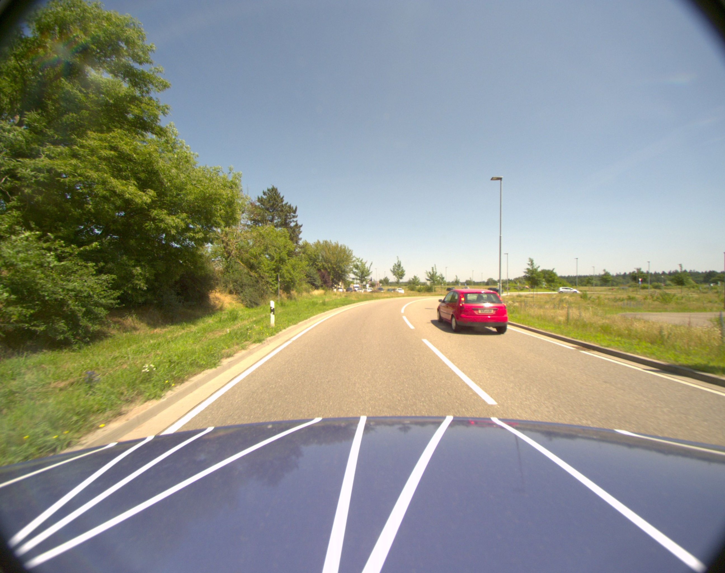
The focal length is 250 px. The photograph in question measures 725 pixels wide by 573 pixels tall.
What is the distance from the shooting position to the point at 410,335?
28.9 feet

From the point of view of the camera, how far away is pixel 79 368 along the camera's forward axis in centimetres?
569

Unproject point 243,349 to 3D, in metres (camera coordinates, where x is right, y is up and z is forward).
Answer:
(-3.03, -1.52, 6.39)

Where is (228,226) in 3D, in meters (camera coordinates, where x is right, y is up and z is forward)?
(-5.95, 2.77, 11.21)

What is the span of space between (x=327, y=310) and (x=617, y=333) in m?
13.1

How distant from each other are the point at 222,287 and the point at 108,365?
12.8 meters

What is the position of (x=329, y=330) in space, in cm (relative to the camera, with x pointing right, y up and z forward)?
(-133, -159, 978)

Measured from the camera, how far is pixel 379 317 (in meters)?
14.2

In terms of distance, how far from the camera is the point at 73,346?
660 cm

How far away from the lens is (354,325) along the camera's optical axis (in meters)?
10.9

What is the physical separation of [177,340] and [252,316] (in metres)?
4.90

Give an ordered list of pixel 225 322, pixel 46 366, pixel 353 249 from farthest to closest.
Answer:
pixel 353 249 > pixel 225 322 > pixel 46 366

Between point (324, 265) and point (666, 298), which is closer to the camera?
point (666, 298)

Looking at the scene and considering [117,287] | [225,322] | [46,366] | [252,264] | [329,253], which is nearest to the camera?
[46,366]

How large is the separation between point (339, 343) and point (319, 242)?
57.6 meters

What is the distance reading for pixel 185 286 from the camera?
40.9 ft

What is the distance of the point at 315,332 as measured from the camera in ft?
31.1

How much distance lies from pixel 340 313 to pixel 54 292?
1184 cm

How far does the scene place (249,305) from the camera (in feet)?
55.6

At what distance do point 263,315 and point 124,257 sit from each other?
6169 mm

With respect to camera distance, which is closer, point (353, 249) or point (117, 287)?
point (117, 287)

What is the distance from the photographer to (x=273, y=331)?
815 cm

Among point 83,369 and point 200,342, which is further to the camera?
point 200,342
